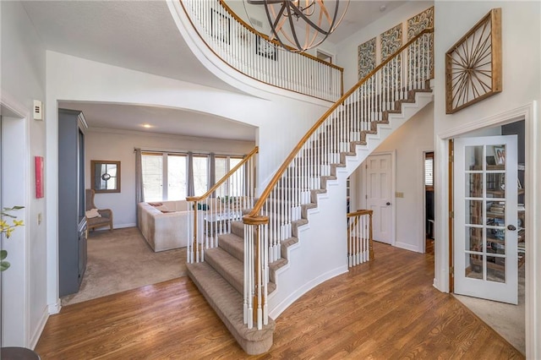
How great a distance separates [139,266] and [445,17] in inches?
218

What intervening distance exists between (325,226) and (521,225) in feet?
8.88

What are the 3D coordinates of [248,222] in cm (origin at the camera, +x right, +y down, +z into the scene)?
(-18, 36, 201)

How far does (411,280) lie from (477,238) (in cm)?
100

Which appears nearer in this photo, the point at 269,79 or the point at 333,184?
the point at 333,184

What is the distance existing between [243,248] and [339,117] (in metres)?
2.44

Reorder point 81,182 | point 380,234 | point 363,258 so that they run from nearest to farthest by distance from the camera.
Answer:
point 81,182, point 363,258, point 380,234

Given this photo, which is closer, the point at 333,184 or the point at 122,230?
the point at 333,184

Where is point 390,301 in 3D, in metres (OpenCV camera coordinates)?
(1.42, 1.44, 2.79)

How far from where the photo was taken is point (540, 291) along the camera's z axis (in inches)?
68.8

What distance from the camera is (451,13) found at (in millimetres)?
2812

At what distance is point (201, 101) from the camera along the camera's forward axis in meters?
3.57

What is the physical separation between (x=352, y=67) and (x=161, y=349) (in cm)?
672

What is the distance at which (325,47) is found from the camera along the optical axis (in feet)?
20.5

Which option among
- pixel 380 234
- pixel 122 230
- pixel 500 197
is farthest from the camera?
pixel 122 230

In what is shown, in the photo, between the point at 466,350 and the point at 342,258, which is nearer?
the point at 466,350

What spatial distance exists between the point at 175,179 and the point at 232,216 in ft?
14.3

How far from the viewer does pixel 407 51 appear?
169 inches

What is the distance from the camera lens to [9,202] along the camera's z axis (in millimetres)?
1922

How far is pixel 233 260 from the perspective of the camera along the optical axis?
3.11 meters

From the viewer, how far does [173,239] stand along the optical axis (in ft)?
15.3

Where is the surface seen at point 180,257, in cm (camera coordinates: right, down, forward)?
(-162, 139, 423)

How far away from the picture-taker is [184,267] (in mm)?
3773
